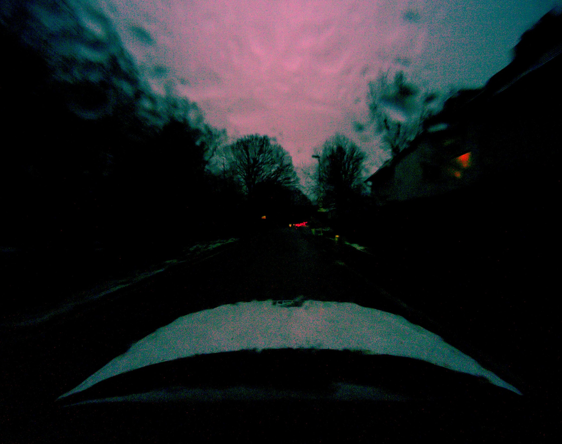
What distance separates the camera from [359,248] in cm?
1048

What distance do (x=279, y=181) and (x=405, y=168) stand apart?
2556 cm

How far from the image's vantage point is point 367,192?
24424 millimetres

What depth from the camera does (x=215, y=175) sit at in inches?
842

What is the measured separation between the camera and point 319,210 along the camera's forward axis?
20.1m

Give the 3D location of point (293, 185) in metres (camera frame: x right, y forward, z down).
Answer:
(1.82, 42.43, -7.06)

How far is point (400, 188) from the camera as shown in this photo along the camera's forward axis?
43.6ft

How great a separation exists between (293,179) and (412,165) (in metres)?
28.6

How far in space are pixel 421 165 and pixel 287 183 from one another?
24698 mm

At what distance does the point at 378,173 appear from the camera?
1484cm

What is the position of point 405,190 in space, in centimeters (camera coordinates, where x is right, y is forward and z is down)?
(764, 1329, -186)

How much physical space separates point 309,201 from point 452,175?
1087 centimetres

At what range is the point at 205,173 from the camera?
16.1m

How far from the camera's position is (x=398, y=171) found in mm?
13368

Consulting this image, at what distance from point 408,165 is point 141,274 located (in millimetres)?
14996

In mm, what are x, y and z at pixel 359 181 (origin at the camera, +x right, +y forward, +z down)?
(8375, 23567, -4363)

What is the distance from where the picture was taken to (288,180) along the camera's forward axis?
119 feet
